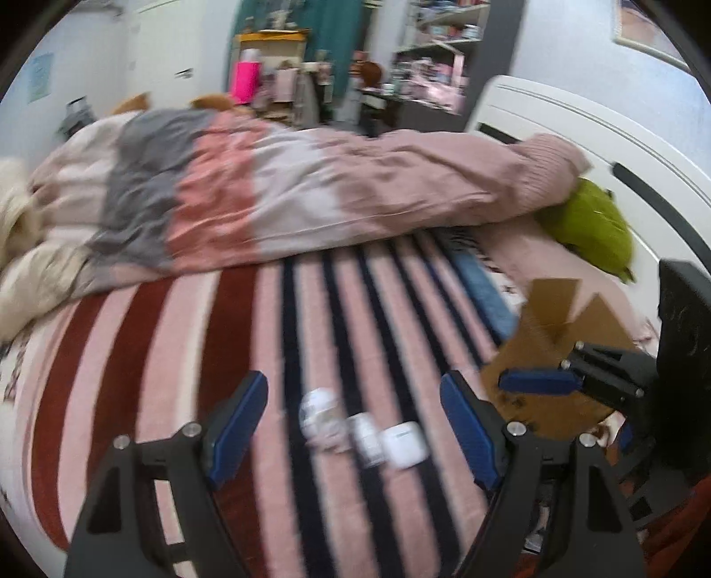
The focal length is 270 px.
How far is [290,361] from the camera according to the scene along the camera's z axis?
33.0 centimetres

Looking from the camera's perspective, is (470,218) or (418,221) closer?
(418,221)

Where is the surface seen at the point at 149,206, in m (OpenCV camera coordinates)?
(-0.361, -0.166, 0.357)

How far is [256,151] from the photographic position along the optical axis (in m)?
0.429

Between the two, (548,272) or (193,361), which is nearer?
(193,361)

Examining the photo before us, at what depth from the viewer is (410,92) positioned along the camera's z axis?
1.231 m

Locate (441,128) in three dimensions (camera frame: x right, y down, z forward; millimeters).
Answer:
(466, -926, 1203)

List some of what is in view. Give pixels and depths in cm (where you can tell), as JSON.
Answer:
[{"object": "striped blanket", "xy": [177, 356], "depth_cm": 29.3}, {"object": "white earbud-style case", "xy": [405, 445], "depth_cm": 26.5}, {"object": "green cushion", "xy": [591, 226]}, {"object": "open cardboard box", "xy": [552, 356], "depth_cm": 21.1}, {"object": "crumpled pink-grey duvet", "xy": [275, 190], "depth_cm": 43.0}, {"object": "small white bottle", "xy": [367, 439], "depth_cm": 26.4}]

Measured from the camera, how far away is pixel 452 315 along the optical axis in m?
0.444

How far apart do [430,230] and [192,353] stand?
1.923 feet

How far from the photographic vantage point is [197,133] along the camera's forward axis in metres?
0.418

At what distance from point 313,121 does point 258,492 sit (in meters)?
1.947

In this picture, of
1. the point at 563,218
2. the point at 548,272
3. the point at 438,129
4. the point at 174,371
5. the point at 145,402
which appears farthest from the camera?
the point at 438,129

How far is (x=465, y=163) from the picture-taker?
0.479 meters

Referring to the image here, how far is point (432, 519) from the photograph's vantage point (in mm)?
215

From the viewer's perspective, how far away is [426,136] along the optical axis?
1.857ft

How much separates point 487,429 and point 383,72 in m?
2.466

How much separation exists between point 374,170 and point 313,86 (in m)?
1.509
